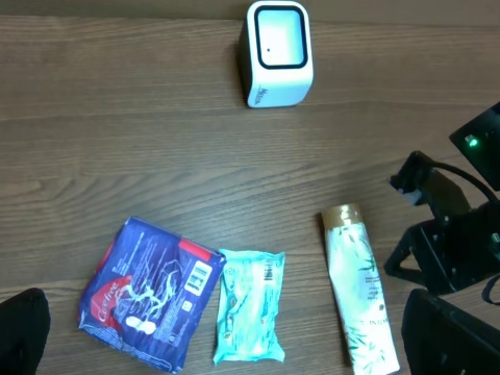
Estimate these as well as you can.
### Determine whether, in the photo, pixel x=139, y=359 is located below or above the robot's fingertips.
Below.

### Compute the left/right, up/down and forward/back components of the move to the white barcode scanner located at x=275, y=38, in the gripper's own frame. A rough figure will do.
Right by 7 cm, up by 5 cm, forward by 42 cm.

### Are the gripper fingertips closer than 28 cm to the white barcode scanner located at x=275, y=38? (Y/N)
N

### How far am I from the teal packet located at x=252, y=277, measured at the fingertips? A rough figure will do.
32 cm.

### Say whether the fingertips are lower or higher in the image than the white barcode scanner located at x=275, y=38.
Lower.

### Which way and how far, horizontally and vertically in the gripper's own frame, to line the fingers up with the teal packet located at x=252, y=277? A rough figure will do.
Right by 4 cm, down by 20 cm.

